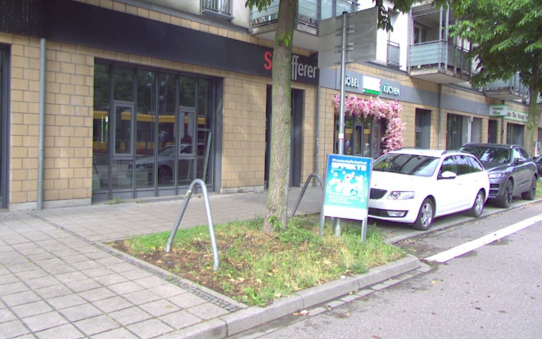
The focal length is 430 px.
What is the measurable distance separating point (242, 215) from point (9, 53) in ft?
17.2

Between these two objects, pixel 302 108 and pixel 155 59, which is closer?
pixel 155 59

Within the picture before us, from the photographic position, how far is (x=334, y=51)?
6.91 m

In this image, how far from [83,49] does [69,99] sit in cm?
103

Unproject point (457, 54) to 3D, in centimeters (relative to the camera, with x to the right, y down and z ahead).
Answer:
(754, -458, 1900)

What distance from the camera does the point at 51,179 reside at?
25.9ft

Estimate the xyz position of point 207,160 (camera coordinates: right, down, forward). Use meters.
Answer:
(-1.74, -0.23, 11.74)

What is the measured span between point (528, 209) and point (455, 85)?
11.6 meters

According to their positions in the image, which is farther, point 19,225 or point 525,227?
point 525,227

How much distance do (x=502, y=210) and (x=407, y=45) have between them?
29.7 ft

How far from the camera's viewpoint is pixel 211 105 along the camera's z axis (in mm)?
11606

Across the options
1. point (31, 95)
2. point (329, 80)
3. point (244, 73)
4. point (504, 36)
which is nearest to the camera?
point (31, 95)

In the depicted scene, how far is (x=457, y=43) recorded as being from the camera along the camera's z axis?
74.7 feet

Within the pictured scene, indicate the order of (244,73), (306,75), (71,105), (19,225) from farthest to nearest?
(306,75), (244,73), (71,105), (19,225)

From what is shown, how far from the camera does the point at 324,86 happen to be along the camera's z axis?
1448 centimetres

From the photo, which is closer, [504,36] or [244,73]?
[244,73]

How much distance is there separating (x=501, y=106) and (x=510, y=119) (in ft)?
10.4

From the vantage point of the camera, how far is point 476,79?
21.3 m

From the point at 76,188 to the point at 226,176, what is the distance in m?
4.16

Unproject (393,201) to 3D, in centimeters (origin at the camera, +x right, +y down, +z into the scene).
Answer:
(221, 56, 848)

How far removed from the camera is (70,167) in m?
8.20

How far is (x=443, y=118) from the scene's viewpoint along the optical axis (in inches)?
840

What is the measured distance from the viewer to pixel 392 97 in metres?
17.9
